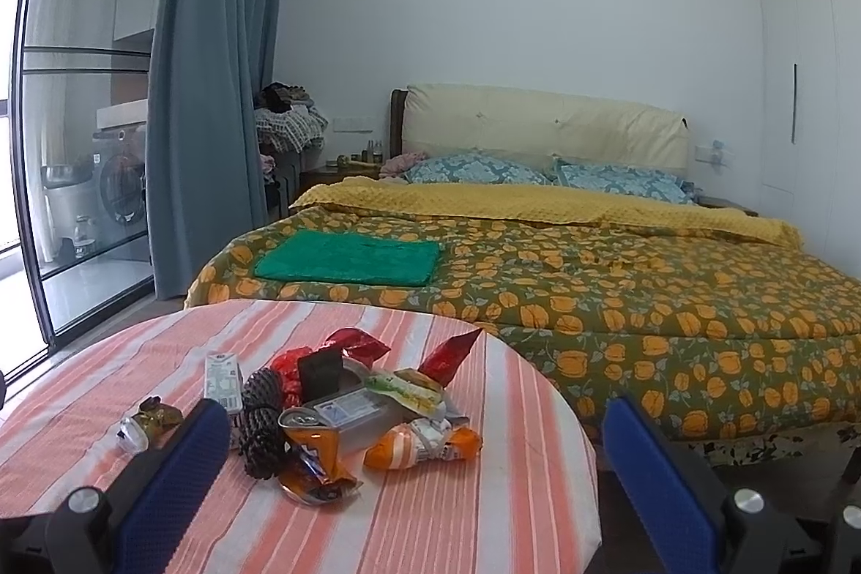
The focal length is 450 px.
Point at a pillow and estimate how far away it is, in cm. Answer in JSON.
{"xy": [452, 168], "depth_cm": 213.5}
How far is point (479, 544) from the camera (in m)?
0.30
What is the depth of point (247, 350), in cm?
57.4
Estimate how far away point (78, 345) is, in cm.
141.3
